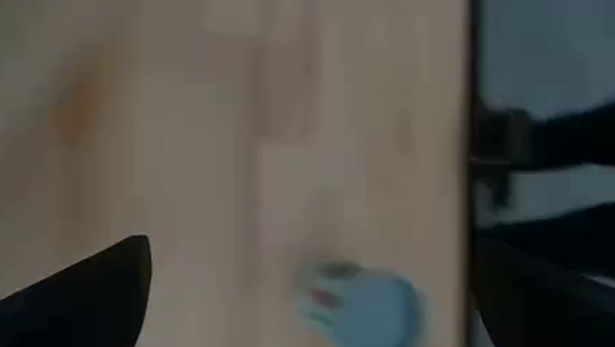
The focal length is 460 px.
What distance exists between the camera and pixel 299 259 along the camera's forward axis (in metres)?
0.357

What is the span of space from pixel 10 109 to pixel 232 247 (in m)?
0.172

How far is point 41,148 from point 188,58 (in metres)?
0.115

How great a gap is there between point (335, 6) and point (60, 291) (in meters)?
0.348

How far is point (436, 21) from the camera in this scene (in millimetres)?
420

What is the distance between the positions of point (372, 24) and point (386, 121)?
0.082 meters

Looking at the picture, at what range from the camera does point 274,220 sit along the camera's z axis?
0.349m

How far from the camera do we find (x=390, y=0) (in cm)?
40.0

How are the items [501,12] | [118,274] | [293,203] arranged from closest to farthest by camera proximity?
1. [118,274]
2. [293,203]
3. [501,12]

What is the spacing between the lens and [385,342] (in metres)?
0.300

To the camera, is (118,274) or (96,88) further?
(96,88)

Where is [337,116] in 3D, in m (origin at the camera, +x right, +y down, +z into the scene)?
(0.023, -0.046, 0.375)

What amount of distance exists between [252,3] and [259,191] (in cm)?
14.2

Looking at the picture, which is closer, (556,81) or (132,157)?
(132,157)

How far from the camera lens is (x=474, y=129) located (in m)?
0.416

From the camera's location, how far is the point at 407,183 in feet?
1.322

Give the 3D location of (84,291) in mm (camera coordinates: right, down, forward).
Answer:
(-37, 19, 73)

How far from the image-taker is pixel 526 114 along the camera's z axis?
38.8 cm

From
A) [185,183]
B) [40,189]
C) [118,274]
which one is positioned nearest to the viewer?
[118,274]

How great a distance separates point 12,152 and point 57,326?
0.855 ft

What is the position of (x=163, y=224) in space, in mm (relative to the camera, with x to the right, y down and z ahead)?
(-101, 35, 313)

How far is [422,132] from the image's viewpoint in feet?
1.347

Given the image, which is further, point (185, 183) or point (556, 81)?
point (556, 81)
